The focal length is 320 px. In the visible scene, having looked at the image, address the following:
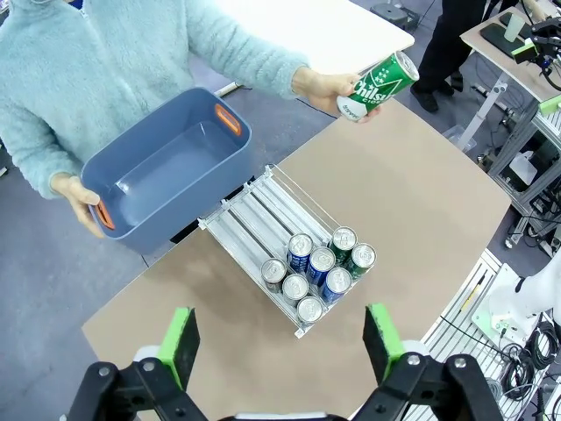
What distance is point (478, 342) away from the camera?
2.566 feet

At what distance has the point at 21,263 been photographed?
1.582 metres

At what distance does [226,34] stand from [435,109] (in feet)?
6.643

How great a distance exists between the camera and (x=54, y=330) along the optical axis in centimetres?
142.3

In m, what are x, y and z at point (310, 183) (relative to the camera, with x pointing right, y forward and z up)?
(0.076, 0.849, 0.077)

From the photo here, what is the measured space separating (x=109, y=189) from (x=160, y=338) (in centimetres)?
37.1

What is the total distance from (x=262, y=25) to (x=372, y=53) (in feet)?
1.563

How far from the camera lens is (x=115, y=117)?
60.7cm

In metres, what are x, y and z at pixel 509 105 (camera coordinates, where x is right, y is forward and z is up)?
(2.098, 2.259, 0.983)

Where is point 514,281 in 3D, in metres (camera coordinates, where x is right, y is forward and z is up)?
(0.777, 0.834, -0.233)

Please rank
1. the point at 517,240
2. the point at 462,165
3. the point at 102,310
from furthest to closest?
the point at 517,240
the point at 462,165
the point at 102,310

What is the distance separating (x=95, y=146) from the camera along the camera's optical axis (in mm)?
622

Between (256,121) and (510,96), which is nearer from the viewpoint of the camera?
(256,121)

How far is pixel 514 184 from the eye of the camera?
1.748 metres

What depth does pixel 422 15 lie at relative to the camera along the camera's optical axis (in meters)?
2.799

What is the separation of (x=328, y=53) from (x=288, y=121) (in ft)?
3.316

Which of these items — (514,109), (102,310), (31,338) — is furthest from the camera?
(514,109)

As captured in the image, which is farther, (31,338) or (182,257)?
(31,338)

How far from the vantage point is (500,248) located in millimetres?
1739

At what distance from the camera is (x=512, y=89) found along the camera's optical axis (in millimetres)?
2366

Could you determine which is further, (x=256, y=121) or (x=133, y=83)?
(x=256, y=121)

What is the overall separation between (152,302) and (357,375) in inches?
20.52

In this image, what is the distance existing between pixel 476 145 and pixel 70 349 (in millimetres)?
3051
